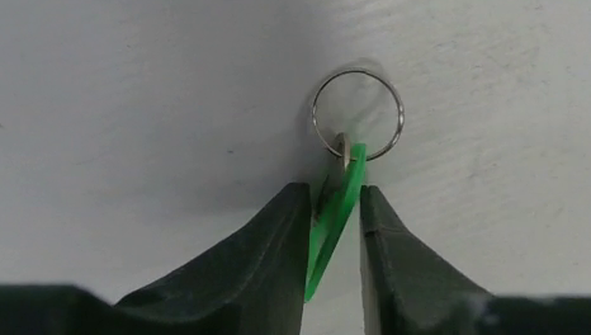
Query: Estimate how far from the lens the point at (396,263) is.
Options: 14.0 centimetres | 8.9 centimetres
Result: 8.9 centimetres
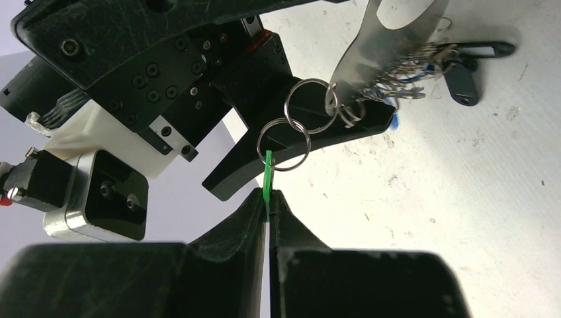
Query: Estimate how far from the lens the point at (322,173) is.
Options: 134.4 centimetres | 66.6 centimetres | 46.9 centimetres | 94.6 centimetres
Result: 46.9 centimetres
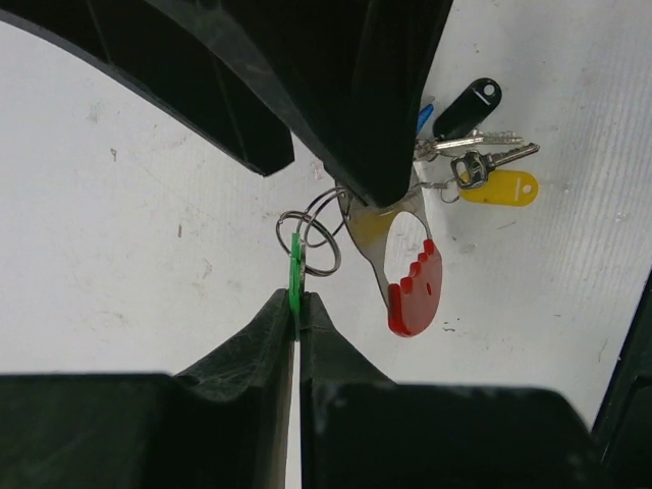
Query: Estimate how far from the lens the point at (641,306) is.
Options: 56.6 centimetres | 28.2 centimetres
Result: 28.2 centimetres
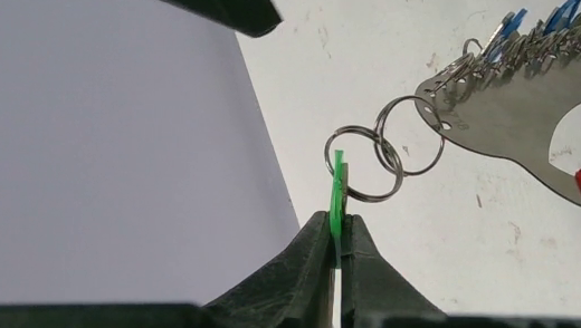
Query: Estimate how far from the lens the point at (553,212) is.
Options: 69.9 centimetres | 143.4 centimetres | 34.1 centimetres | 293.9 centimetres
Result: 34.1 centimetres
